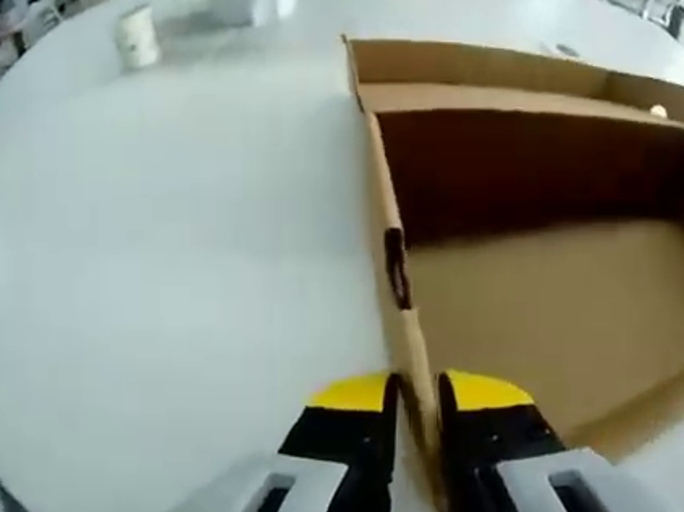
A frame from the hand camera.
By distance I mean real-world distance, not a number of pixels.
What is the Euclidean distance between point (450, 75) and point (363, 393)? 25.7 cm
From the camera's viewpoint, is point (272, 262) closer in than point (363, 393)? No
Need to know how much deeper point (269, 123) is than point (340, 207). 5.0 cm
